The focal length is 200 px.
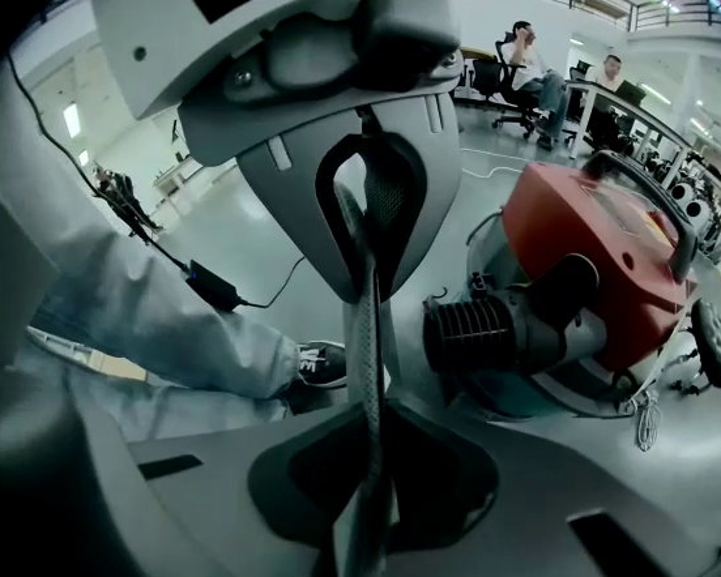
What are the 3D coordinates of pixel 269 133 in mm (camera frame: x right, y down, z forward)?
(-46, -76, 81)

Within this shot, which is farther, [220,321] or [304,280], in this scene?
[304,280]

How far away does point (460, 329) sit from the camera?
0.124 m

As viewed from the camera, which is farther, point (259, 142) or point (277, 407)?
point (277, 407)

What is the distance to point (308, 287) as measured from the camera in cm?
65.8

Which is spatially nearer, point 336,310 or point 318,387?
point 318,387

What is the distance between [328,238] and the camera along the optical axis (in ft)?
0.361

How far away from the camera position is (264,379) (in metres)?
0.371

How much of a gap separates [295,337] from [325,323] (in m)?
0.100

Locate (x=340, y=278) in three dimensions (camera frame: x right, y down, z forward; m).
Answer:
(-0.013, -0.006, 0.122)

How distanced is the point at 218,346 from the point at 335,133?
0.377 m

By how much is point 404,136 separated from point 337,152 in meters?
0.037

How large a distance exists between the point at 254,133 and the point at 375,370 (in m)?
0.130

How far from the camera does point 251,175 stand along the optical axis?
0.291 ft

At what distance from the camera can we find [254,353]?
0.367 m

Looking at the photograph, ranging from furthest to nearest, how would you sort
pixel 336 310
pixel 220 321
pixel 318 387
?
pixel 336 310
pixel 318 387
pixel 220 321

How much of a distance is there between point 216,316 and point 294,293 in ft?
1.119

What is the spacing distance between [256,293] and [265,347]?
1.188 feet

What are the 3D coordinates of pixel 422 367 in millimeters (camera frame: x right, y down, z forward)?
(154, 198, 455)

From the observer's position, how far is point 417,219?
0.112 meters

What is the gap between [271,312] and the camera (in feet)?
2.075

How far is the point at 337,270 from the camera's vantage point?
11.9 cm

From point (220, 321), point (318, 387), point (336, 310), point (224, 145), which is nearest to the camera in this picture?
point (224, 145)
